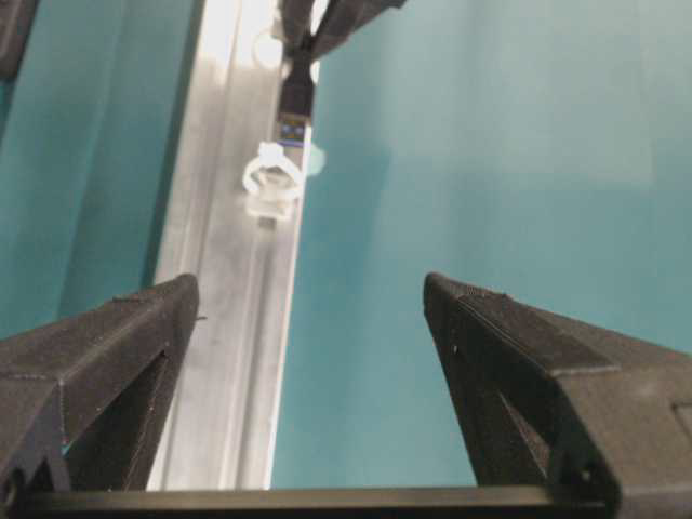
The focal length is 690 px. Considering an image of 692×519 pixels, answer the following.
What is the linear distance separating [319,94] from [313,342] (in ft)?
0.429

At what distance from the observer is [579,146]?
37.5 centimetres

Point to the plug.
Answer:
(294, 103)

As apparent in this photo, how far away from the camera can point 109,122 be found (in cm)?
33.7

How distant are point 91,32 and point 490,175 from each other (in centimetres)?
21.8

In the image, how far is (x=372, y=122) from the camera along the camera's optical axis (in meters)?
0.360

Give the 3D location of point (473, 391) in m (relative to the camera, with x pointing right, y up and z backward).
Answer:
(0.027, -0.027, -0.134)

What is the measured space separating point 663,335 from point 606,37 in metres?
0.176

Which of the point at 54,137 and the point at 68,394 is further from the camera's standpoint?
the point at 54,137

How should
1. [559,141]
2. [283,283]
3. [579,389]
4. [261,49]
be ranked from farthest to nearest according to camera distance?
[559,141] → [261,49] → [283,283] → [579,389]

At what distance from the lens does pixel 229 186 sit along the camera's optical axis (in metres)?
0.312

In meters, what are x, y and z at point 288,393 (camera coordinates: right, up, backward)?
(-0.020, -0.062, -0.311)

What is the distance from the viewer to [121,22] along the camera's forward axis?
0.355 metres

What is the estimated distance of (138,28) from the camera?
0.355 m

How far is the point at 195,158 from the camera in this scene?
312 mm

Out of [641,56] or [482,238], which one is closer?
[482,238]

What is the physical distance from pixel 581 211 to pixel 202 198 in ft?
0.647

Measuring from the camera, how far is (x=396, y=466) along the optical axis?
308 mm
